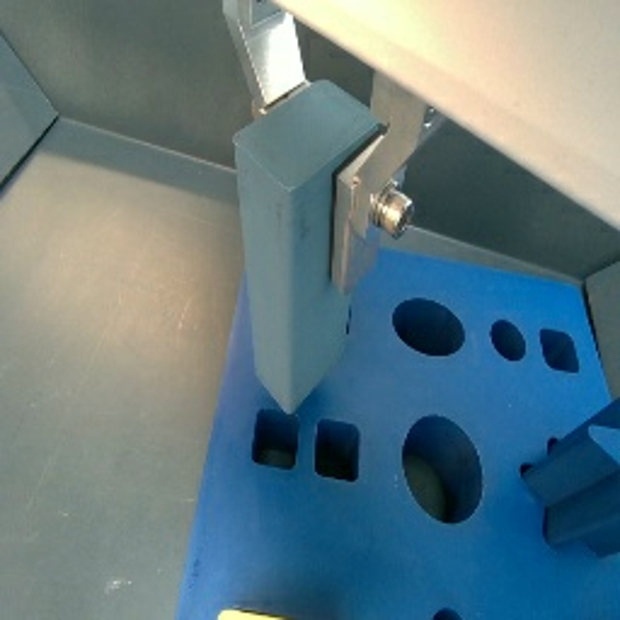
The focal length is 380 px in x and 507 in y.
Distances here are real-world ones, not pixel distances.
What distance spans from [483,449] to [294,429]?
0.341 ft

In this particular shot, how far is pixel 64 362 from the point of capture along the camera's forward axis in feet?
0.854

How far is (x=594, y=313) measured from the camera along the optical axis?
12.06 inches

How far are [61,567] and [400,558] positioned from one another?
0.184 metres

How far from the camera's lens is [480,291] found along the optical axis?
0.252 meters

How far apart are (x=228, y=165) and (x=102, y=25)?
5.25 inches

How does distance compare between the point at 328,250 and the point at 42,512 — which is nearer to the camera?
the point at 328,250

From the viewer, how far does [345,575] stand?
0.173 meters

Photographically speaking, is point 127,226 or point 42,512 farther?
point 127,226

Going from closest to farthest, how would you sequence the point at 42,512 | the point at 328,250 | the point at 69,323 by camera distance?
the point at 328,250
the point at 42,512
the point at 69,323

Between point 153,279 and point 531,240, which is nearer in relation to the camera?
point 153,279

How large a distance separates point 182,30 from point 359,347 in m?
0.244

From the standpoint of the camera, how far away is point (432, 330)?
261mm

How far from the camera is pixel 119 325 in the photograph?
0.276 meters

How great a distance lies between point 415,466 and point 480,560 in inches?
2.75

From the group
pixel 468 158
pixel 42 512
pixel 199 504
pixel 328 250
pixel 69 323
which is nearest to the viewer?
pixel 328 250

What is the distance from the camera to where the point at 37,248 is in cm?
29.9

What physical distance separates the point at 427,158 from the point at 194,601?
282mm

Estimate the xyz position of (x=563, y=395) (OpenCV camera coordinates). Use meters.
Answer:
(0.155, 0.039, 0.223)

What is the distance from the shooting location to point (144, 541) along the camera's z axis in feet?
0.713

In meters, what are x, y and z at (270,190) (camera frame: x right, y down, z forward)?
(-0.010, -0.027, 0.116)

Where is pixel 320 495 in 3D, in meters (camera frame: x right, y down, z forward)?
(0.009, 0.069, 0.188)

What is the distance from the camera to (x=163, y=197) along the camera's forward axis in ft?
1.093
